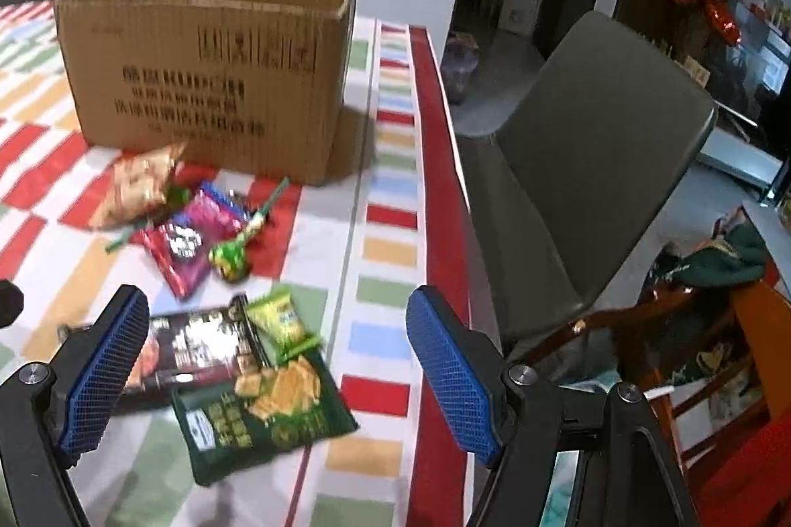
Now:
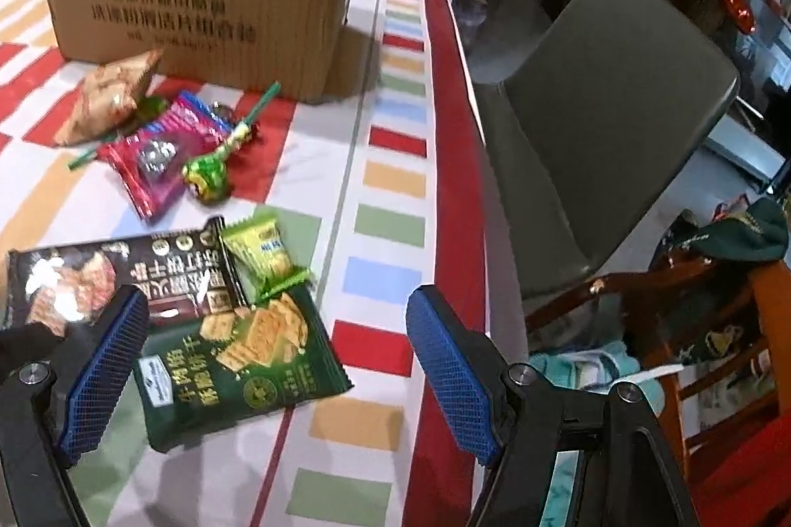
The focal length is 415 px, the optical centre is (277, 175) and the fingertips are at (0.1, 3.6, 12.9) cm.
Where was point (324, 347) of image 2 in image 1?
[334, 397]
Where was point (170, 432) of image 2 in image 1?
[212, 470]
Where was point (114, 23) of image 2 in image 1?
[135, 117]
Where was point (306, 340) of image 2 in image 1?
[319, 392]
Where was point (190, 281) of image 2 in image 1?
[222, 349]
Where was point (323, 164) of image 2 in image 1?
[327, 242]
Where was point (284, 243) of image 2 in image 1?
[298, 314]
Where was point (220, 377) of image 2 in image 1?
[252, 425]
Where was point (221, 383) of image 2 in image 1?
[253, 430]
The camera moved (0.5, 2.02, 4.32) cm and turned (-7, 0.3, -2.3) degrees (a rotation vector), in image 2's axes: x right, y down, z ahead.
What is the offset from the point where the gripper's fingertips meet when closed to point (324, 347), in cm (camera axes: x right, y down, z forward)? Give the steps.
Same point in image 1: (334, 397)
Lens distortion: too large to triangulate
Estimated depth ≈ 17.1 cm
Right of the camera ≈ 2.1 cm
Down from the camera ≈ 7.6 cm
Offset = (right, down, depth) - fingertips = (2.1, 7.6, 17.1) - (0.1, 3.6, 12.9) = (2.0, 4.0, 4.2) cm
If I closed now, would that point be between the fingertips? no
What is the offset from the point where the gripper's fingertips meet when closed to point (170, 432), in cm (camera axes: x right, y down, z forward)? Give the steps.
Same point in image 1: (212, 470)
Lens distortion: large, but it has little effect on this depth
Without the rotation = (212, 470) rotated by (7, -0.3, 2.3) degrees = (205, 397)
Shift in x = 205 - 170 = 35 px
Pixels from centre = 205 - 277 = -72 px
Depth = (focal length × move right - pixels from centre × move ahead) / shift = (415 × 0.5 - (-72) × 4.32) / 35 = (207.5 - (-311.04)) / 35 = 518.54 / 35 = 14.8 cm
Right of the camera ≈ -4.6 cm
Down from the camera ≈ 10.9 cm
Offset = (right, down, depth) - fingertips = (-4.6, 10.9, 14.8) - (0.1, 3.6, 12.9) = (-4.7, 7.3, 1.9) cm
If I closed now, would that point be between the fingertips? no
